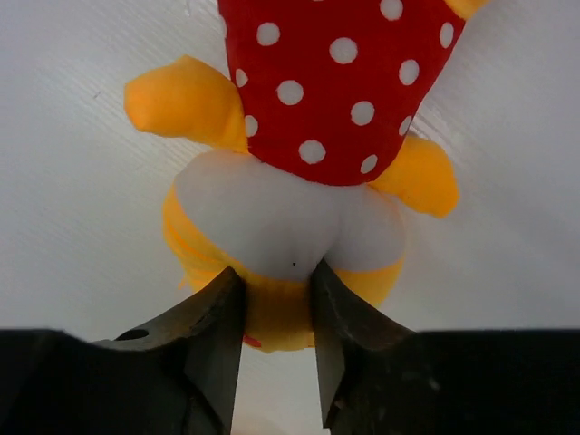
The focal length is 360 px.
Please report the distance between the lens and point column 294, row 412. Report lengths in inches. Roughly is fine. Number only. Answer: 10
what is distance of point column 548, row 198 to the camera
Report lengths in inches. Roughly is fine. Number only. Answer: 7
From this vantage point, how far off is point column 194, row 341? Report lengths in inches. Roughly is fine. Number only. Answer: 3
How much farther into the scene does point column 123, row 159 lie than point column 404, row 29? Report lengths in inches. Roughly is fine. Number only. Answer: 3
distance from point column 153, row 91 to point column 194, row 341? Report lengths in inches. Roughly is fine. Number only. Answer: 3
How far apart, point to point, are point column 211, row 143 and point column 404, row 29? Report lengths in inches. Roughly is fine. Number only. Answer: 3
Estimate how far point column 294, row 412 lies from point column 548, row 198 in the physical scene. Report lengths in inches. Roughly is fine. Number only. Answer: 8
